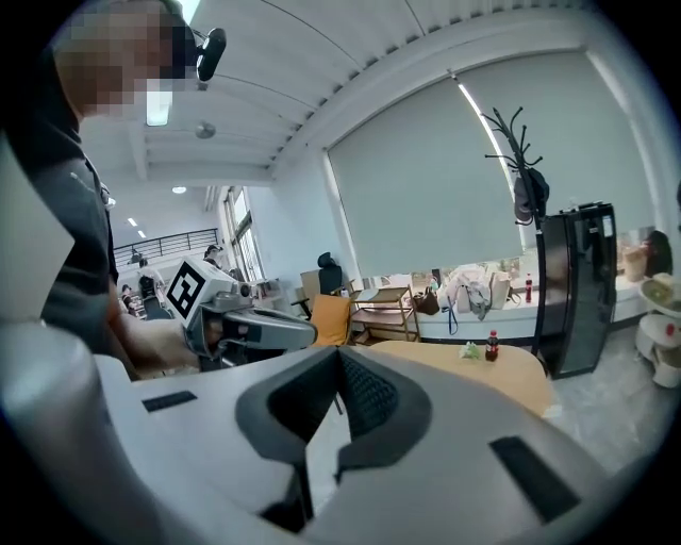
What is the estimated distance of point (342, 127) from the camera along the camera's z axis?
1.587 meters

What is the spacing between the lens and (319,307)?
4.490 feet

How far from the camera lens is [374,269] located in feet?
6.401

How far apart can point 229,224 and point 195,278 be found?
22.661 feet

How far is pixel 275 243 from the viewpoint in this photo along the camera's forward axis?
294.1cm

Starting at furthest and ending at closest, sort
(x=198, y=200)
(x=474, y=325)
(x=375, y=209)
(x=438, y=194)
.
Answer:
(x=198, y=200)
(x=375, y=209)
(x=438, y=194)
(x=474, y=325)

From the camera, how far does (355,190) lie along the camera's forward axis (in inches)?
71.95

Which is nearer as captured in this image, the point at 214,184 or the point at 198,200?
the point at 214,184

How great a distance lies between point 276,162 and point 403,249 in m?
2.402

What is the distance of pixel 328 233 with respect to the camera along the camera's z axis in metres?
2.000

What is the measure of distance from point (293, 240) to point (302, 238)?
26.6cm

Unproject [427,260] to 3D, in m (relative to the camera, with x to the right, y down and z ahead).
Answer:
(0.862, -0.081, 1.507)

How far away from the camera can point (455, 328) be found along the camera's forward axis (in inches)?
48.65

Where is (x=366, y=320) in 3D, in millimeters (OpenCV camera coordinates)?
(241, 513, 1505)

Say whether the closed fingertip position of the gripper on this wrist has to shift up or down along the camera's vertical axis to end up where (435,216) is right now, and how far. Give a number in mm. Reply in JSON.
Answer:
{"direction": "up", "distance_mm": 541}

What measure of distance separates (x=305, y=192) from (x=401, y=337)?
2.202m

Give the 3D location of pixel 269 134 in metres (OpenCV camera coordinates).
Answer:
(-0.969, -1.799, 1.681)

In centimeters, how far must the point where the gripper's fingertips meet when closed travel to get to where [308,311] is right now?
203.0

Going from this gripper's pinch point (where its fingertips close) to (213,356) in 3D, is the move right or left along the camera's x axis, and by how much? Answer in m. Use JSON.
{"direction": "left", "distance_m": 0.151}

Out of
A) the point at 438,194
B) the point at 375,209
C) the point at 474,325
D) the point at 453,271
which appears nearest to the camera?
the point at 474,325

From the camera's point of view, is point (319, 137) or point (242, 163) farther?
point (242, 163)

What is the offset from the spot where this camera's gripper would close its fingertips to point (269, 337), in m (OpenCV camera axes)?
(-0.074, 0.026, 0.057)

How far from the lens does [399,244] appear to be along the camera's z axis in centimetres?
166.2

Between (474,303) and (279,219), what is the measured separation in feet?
9.653

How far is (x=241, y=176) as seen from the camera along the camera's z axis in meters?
2.091

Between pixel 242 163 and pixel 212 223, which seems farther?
pixel 212 223

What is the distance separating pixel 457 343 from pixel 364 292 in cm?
104.7
